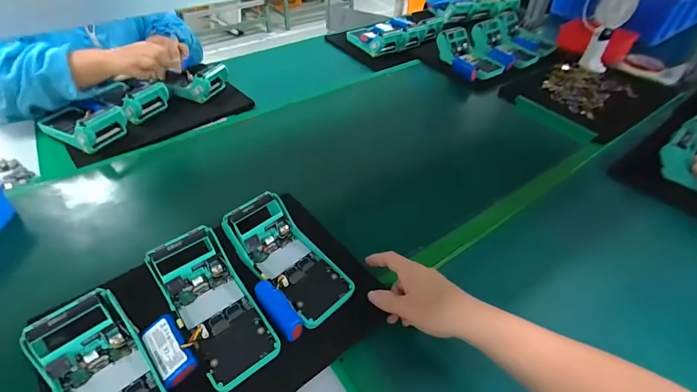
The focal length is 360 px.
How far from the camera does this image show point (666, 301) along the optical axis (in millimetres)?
691

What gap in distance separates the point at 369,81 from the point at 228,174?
466mm

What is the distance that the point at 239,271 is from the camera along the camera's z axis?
1.411ft

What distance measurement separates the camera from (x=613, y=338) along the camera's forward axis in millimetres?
813

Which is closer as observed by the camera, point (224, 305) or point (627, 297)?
point (224, 305)

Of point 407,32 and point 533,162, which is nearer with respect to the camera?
point 533,162

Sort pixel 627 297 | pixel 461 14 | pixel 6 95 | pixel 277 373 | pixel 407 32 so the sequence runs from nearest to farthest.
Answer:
pixel 277 373
pixel 6 95
pixel 627 297
pixel 407 32
pixel 461 14

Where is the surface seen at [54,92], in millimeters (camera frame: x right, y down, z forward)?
(-553, -195, 678)

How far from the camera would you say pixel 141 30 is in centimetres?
88.0

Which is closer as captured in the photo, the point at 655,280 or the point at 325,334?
the point at 325,334

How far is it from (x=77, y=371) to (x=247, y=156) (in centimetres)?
69.6

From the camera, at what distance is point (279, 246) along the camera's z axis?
0.472 meters

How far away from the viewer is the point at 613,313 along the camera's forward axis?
2.606 ft

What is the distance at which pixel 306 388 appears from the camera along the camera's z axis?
379mm

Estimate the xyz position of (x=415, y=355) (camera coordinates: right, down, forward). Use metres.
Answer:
(0.076, 0.181, 0.409)

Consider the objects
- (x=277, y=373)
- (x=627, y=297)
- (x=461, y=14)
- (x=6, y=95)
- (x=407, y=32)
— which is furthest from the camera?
(x=461, y=14)

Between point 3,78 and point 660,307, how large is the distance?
127.8cm

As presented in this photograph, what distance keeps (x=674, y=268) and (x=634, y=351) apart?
265mm

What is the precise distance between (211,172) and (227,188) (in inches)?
2.42

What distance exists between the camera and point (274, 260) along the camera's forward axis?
1.491 ft

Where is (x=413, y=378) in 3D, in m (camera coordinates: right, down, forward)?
(0.071, 0.199, 0.393)

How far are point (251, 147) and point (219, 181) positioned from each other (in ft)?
0.454

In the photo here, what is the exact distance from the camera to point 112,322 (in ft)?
1.173
